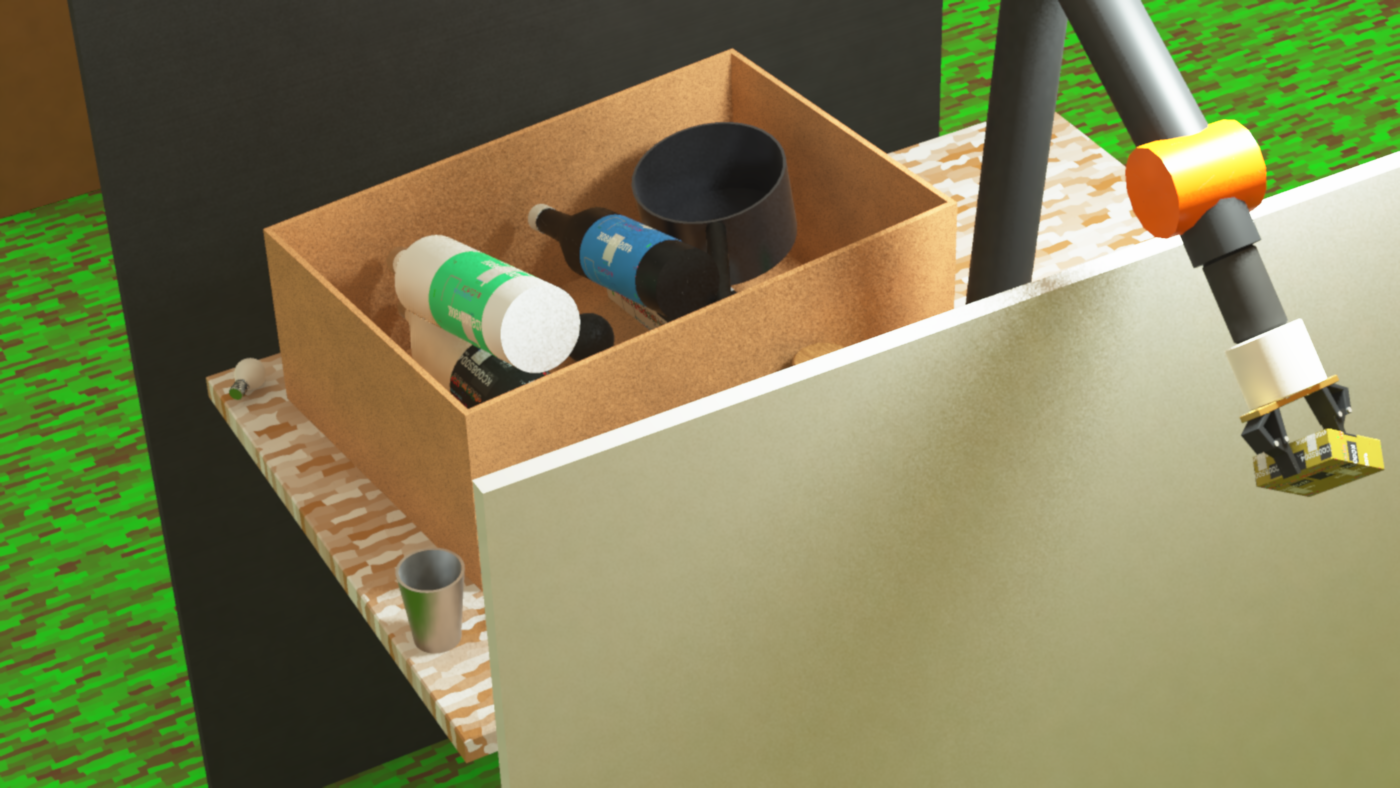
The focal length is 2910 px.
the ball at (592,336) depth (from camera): 3.14 m.
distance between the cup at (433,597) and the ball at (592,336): 0.48 m.
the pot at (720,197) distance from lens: 3.26 m.
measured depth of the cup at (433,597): 2.76 m.
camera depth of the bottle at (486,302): 2.85 m.
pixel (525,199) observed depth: 3.21 m.
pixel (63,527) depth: 4.42 m.
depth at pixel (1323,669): 3.12 m.
